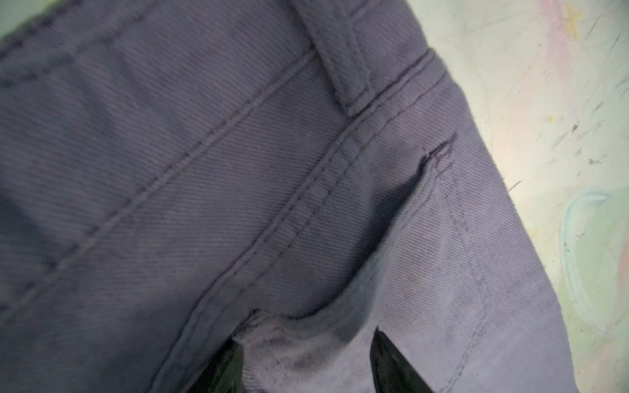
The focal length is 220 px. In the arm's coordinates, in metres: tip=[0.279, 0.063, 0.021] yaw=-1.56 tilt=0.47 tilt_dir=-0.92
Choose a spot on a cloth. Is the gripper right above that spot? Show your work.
Cloth: pixel (252, 184)
Going straight down, the gripper lands at: (306, 323)
Offset right in the image ≈ -0.020 m
Offset up in the image ≈ 0.059 m
Image right, in the arm's axes = (cos(yaw), sin(yaw)) = (cos(-1.56), sin(-1.56)) = (0.011, -1.000)
Image up, in the arm's axes = (-sin(yaw), cos(yaw)) = (1.000, 0.011)
Move = offset right × image right + offset up × image up = -0.020 × (0.011, -1.000) + 0.059 × (1.000, 0.011) = (0.059, 0.021) m
New position = tip + move = (0.279, 0.063) + (0.059, 0.021) = (0.338, 0.084) m
Distance to move = √(0.059² + 0.021²) = 0.063 m
Lined up (within 0.02 m)? 0.063 ≥ 0.02, so no
